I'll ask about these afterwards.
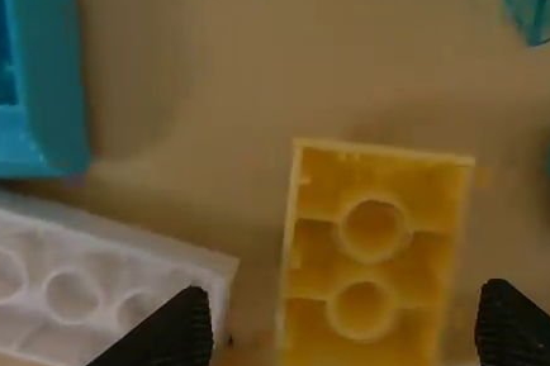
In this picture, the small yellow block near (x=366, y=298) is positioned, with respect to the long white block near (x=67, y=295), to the right.
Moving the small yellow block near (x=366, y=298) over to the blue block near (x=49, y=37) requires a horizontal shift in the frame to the left.
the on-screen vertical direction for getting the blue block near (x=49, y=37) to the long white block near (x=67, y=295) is down
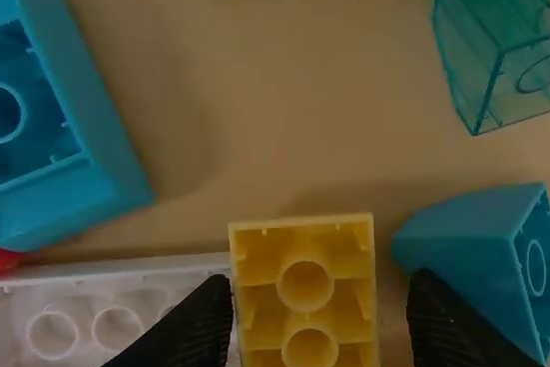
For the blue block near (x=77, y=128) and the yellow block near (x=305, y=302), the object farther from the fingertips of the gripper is the blue block.
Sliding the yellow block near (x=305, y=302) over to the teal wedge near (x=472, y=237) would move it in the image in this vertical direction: up.
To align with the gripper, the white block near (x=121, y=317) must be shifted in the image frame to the right.
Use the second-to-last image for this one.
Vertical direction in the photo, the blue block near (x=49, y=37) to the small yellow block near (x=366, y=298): down.
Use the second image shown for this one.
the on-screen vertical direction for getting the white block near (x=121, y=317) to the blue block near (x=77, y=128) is up
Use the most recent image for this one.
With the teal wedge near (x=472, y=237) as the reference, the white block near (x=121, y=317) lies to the left in the picture.
